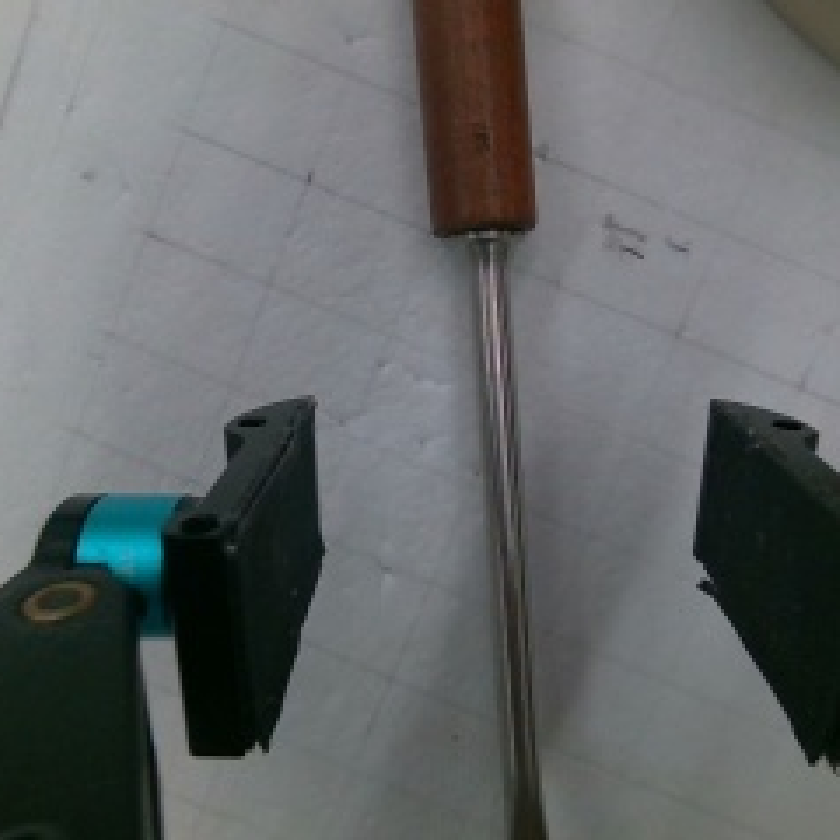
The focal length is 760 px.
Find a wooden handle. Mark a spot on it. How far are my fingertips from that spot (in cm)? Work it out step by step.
Where the fingertips would meet: at (502, 468), depth ≈ 11.4 cm
Wooden handle: at (484, 36), depth ≈ 11.5 cm
Forward = object depth - fingertip depth = 11.5 - 11.4 = 0.1 cm
Right of the fingertips ≈ -0.2 cm
Down from the fingertips ≈ -6.5 cm
Straight-line distance = sqrt(forward^2 + right^2 + down^2) = sqrt(0.1^2 + (-0.2)^2 + (-6.5)^2) = 6.5 cm
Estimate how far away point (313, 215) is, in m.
0.13
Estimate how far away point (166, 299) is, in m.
0.14
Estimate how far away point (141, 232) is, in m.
0.14
